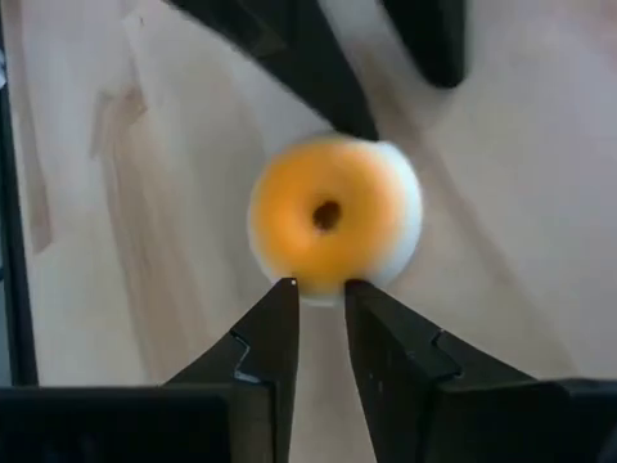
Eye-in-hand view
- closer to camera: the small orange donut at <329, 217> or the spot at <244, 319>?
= spot at <244, 319>
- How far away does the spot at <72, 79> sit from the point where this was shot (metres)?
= 0.220
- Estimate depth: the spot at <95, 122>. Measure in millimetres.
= 202
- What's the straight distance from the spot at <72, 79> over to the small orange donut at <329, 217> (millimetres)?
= 183
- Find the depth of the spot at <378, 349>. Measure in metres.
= 0.079
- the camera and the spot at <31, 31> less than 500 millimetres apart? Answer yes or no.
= yes
